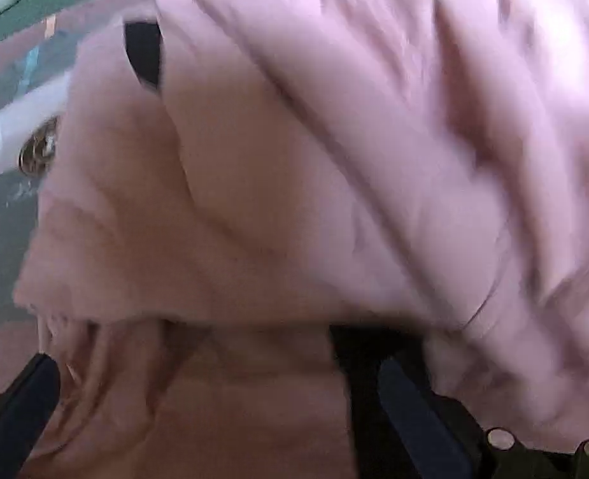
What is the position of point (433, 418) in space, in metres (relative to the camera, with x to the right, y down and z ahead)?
(0.033, 0.040, 0.079)

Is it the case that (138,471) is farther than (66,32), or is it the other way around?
(66,32)

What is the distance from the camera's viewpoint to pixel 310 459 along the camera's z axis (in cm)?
12.6

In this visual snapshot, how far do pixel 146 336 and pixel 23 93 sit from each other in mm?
353

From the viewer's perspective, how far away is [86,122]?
0.627 ft

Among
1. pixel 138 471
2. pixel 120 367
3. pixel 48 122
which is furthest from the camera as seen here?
pixel 48 122

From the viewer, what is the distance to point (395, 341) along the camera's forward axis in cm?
16.1

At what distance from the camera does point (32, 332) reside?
0.192m

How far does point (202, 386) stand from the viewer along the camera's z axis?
14.3cm

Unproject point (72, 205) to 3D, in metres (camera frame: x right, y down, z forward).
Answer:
(-0.118, -0.019, 0.184)

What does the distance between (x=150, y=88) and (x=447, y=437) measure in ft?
0.653

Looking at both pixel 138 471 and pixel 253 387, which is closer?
pixel 138 471

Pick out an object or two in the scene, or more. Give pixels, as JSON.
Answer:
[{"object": "pink garment", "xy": [345, 146]}]

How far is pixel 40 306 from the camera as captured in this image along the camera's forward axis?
0.158m

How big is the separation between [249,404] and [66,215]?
0.136 meters

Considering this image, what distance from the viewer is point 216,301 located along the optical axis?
0.519ft

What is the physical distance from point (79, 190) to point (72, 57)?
28.3cm

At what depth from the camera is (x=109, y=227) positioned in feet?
0.576
